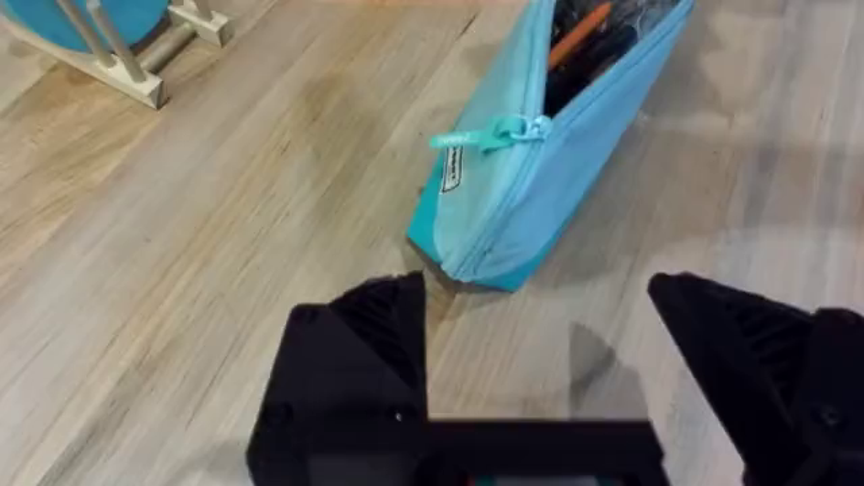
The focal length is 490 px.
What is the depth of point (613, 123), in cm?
28.1
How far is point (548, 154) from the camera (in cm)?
23.0
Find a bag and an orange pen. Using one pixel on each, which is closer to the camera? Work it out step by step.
Bag: pixel (520, 162), depth ≈ 22.8 cm
Orange pen: pixel (569, 45), depth ≈ 32.2 cm
Comparison: 22.8 < 32.2
Answer: bag
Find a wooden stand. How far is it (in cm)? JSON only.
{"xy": [127, 73], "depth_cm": 31.8}
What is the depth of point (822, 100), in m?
0.382
